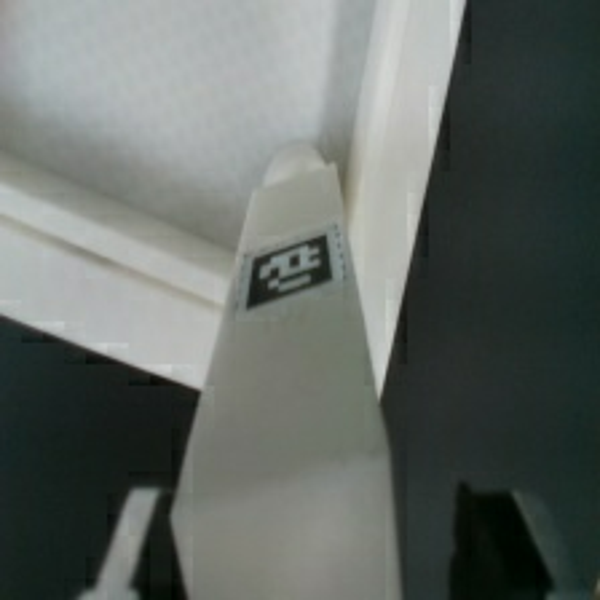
[request] The spot at <448, 354> is how far from the camera?
[reply] 0.217 m
[request] Tell me the distance from the viewpoint to the spot at <212, 387>.
[reply] 0.081 m
[request] Find the depth of the spot at <301, 561>.
[reply] 0.065 m
[request] Based on this photo, what's the distance between the spot at <301, 561> and the spot at <537, 28>?
[reply] 0.187 m
[request] At what distance from the camera does the spot at <537, 28> appear?
[reply] 0.191 m
